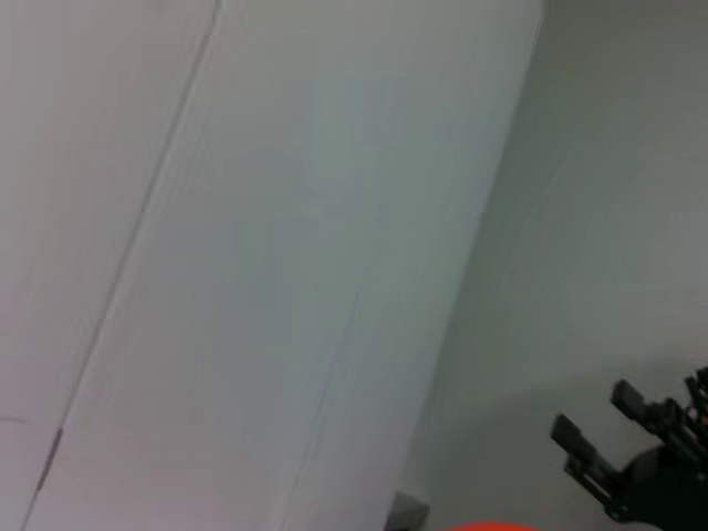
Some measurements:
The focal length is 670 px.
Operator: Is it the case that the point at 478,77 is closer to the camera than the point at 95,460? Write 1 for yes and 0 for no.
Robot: 0
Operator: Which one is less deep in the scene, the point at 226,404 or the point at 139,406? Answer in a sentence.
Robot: Between the point at 226,404 and the point at 139,406, the lens is nearest to the point at 139,406.
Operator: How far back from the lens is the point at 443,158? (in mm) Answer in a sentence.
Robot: The depth of the point at 443,158 is 856 mm.
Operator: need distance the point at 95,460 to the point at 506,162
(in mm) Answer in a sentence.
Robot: The distance from the point at 95,460 to the point at 506,162 is 706 mm.
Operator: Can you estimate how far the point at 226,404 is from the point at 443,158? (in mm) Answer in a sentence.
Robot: The straight-line distance between the point at 443,158 and the point at 226,404 is 428 mm.
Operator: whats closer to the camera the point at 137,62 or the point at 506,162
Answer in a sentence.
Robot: Looking at the point at 137,62 and the point at 506,162, what sits nearer the lens is the point at 137,62.
